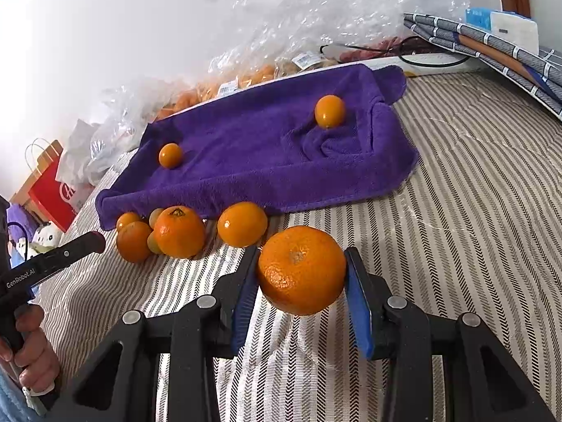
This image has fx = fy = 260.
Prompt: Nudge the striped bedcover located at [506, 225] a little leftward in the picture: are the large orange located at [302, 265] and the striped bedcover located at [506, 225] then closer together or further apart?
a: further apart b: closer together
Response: b

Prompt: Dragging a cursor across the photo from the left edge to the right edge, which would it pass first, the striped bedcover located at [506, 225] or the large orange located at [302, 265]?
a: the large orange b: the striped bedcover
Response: a

